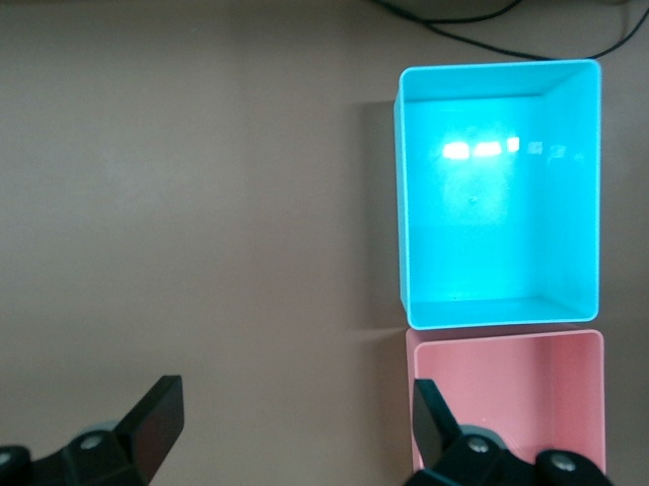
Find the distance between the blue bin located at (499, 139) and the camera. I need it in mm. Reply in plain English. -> The blue bin located at (499, 139) lies at roughly 573 mm from the camera.
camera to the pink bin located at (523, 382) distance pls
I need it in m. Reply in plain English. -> Along the camera's viewing axis, the pink bin located at (523, 382) is 0.593 m out.
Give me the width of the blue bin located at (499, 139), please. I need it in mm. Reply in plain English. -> The width across the blue bin located at (499, 139) works out to 247 mm.
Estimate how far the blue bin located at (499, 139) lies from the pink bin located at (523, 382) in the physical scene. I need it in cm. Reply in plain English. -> The actual distance between the pink bin located at (523, 382) and the blue bin located at (499, 139) is close to 36.8 cm.
